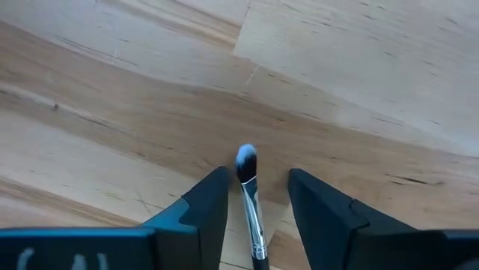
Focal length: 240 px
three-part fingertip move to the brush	left by 8 millimetres / up by 5 millimetres / forward by 5 millimetres
